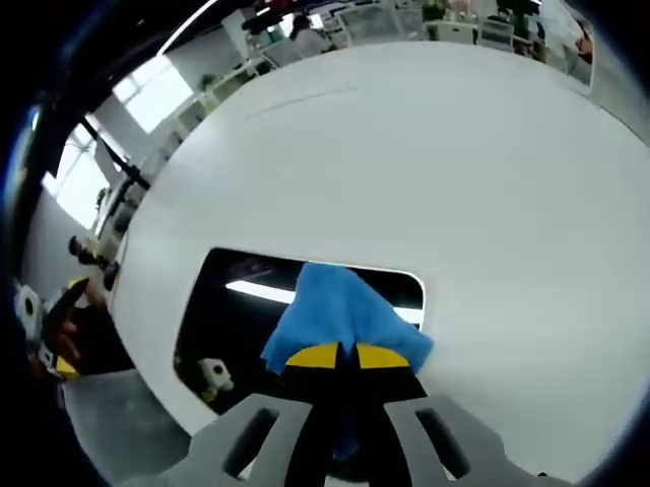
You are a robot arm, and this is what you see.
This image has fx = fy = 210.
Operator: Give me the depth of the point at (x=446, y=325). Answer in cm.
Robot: roughly 12.1 cm
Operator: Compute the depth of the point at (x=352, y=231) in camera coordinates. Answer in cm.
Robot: roughly 17.8 cm
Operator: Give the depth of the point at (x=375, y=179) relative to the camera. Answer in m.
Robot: roughly 0.198 m
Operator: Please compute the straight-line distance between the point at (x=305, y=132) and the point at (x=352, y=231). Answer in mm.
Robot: roughly 203 mm
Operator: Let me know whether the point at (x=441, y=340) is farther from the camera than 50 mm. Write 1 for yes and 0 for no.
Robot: 1
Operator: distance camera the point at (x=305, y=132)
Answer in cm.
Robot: roughly 28.6 cm
